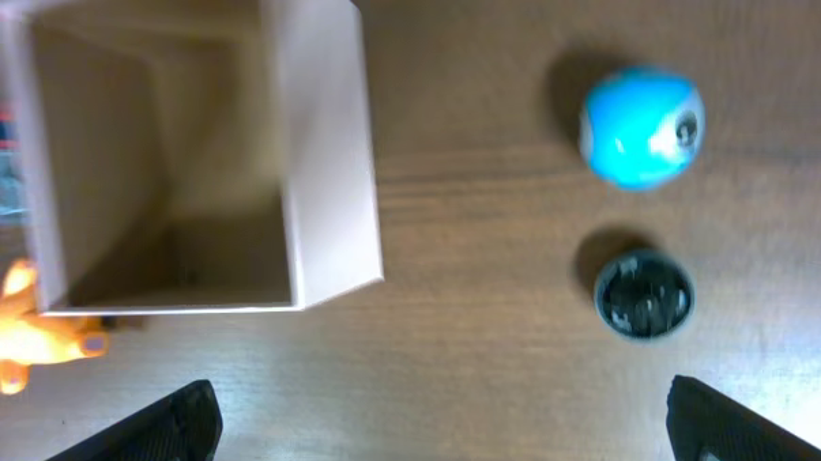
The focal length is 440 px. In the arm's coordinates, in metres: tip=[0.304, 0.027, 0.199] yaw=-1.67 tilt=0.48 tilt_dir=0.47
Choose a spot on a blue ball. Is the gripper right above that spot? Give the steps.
Blue ball: at (643, 114)
Spot straight below the gripper: (516, 289)
Error right in the image ≈ 0.064 m
Error up in the image ≈ 0.094 m
Image right, in the arm's axes = (cos(yaw), sin(yaw)) = (cos(-1.67), sin(-1.67)) = (-0.099, -0.995)
Image up, in the arm's axes = (-sin(yaw), cos(yaw)) = (0.995, -0.099)
Move = error right × image right + error up × image up = 0.064 × (-0.099, -0.995) + 0.094 × (0.995, -0.099) = (0.087, -0.073) m
Target = tip + move = (0.304, 0.027) + (0.087, -0.073) = (0.391, -0.046) m
Distance to move = √(0.087² + (-0.073)²) = 0.114 m
Lined up (within 0.02 m)? 0.114 ≥ 0.02, so no
